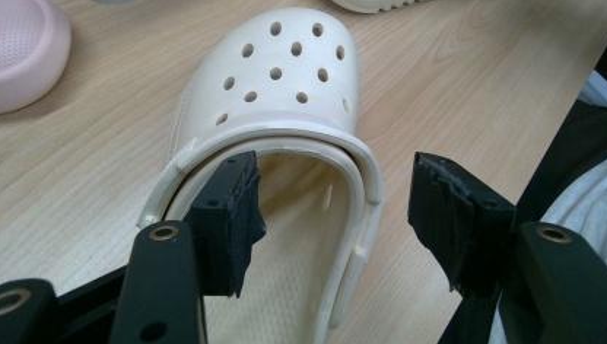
Question: What's the camera depth reading for the spot at pixel (75, 150)? Tell me briefly.
Answer: Roughly 7.4 in from the viewpoint.

Question: What's the camera depth reading for the spot at pixel (393, 273)? Tell me briefly.
Answer: Roughly 8.1 in from the viewpoint.

Question: What's the camera depth reading for the spot at pixel (582, 92)? Tell me briefly.
Answer: Roughly 13.2 in from the viewpoint.

